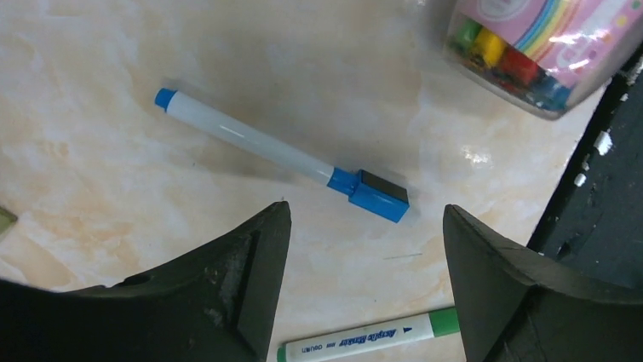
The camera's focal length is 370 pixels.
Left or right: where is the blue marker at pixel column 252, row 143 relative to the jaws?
Confirmed: left.
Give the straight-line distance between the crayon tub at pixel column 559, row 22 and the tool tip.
0.094 meters.
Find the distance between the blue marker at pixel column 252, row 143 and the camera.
That's 0.151 meters.
